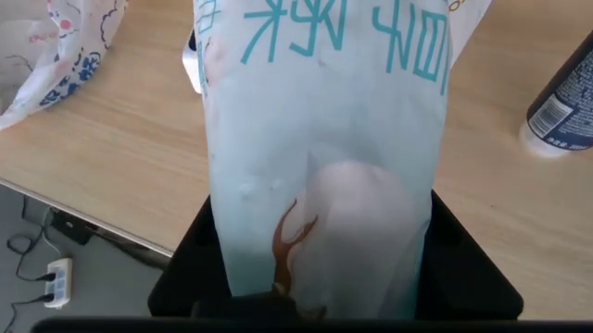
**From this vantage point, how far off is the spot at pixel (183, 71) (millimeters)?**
387 millimeters.

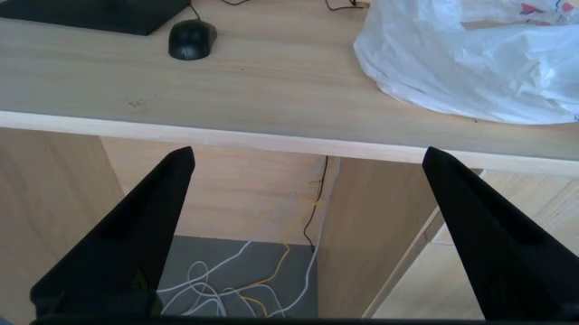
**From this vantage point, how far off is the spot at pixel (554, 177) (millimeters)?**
296 millimeters.

